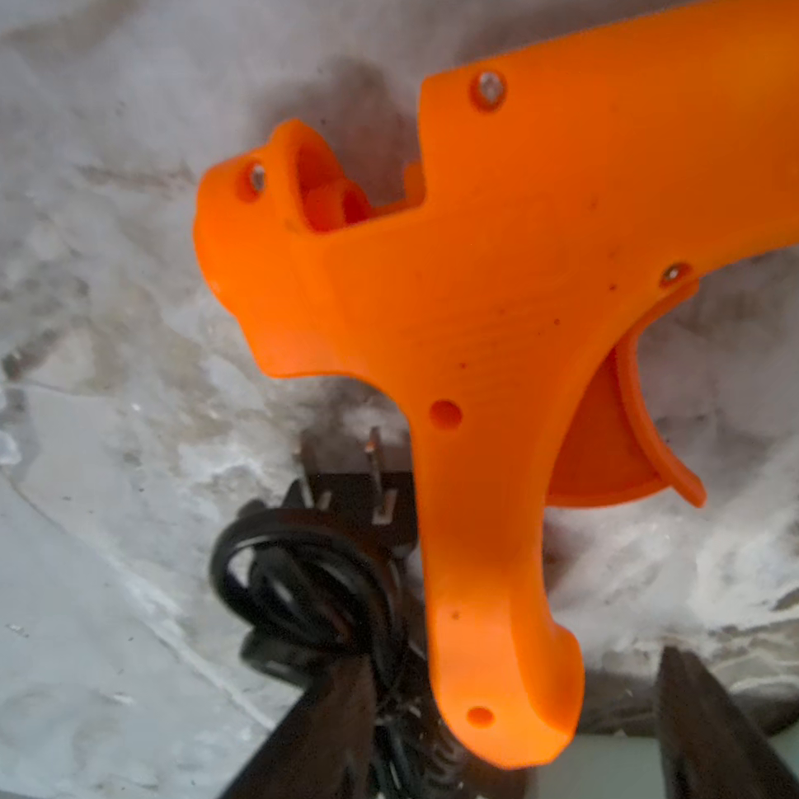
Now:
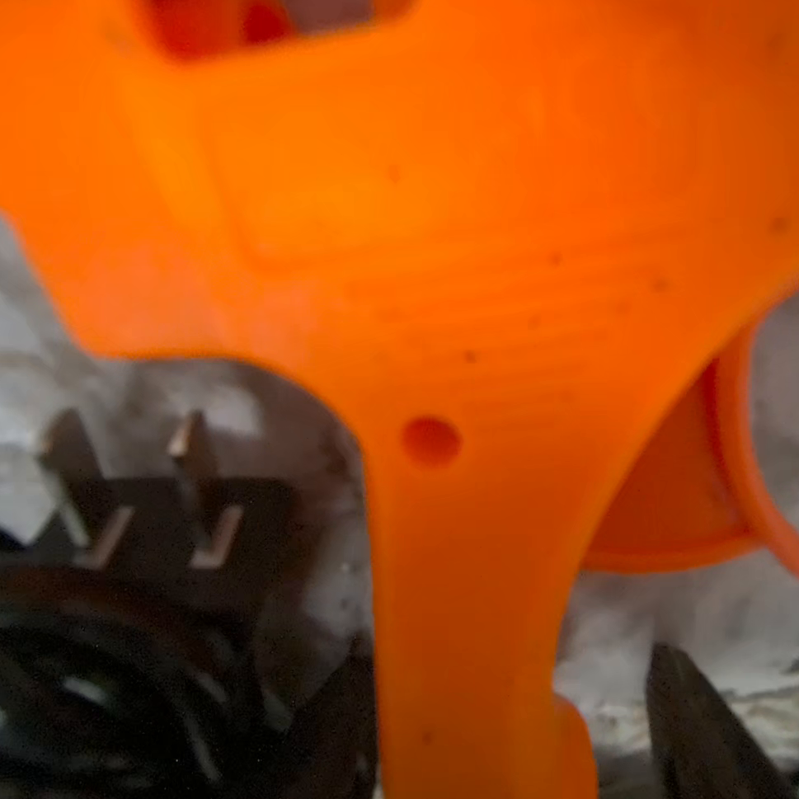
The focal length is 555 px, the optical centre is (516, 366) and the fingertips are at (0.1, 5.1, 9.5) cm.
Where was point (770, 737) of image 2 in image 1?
[771, 665]
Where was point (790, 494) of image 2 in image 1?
[751, 471]
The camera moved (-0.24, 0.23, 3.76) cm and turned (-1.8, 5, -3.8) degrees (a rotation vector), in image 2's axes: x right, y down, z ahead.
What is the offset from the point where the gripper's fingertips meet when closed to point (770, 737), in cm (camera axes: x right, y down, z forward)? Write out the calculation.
Match in image 1: (771, 665)
Lens distortion: small
With the camera's turn undone = (771, 665) rotated by (1.8, -5, 3.8) degrees = (692, 647)
Parallax in y = 647 − 737 = -90 px
Pixels from centre = 647 − 366 = 281 px
Depth = (focal length × move down − pixels from centre × move ahead) ÷ parallax = (555 × 0.23 − 281 × 3.76) ÷ (-90) = (127.65 − 1056.56) ÷ (-90) = -928.91 ÷ (-90) = 10.3 cm
Right of the camera ≈ 4.8 cm
Down from the camera ≈ 6.4 cm
Offset = (right, down, depth) − fingertips = (4.8, 6.4, 10.3) − (0.1, 5.1, 9.5) = (4.7, 1.3, 0.8) cm
Is that point where the fingertips would close? maybe
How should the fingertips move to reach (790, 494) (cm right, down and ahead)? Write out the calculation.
Match in image 1: (751, 471)
Lens distortion: small
With the camera's turn undone = (751, 471) rotated by (1.8, -5, 3.8) degrees = (688, 463)
Parallax in x = 688 − 790 = -102 px
Pixels from centre = 688 − 516 = 172 px
Depth = (focal length × move right − pixels from centre × move ahead) ÷ parallax = (555 × (-0.24) − 172 × 3.76) ÷ (-102) = (-133.2 − 646.72) ÷ (-102) = -779.92 ÷ (-102) = 7.6 cm
Right of the camera ≈ 3.8 cm
Down from the camera ≈ 1.6 cm
Offset = (right, down, depth) − fingertips = (3.8, 1.6, 7.6) − (0.1, 5.1, 9.5) = (3.7, -3.5, -1.9) cm
Is that point where the fingertips would close? no
